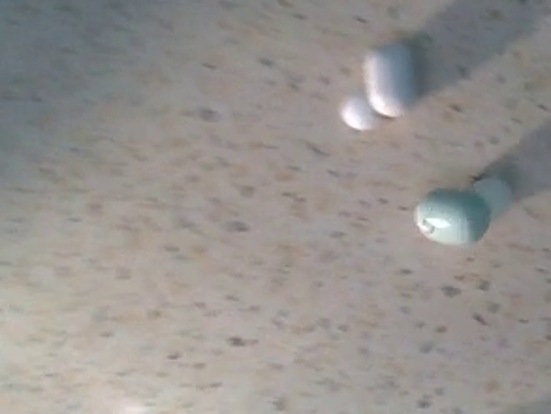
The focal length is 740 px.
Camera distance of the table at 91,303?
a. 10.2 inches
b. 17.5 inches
a.
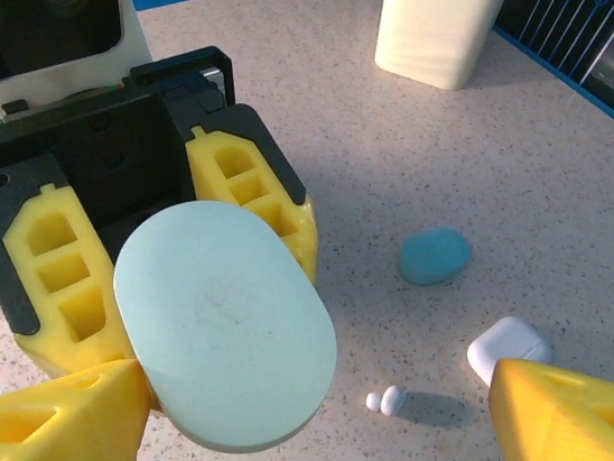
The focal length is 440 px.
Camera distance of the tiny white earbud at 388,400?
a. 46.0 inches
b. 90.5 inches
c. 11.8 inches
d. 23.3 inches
c.
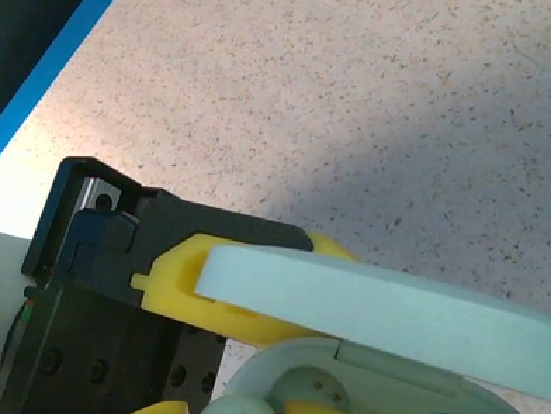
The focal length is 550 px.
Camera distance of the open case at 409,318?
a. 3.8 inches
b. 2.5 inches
b.
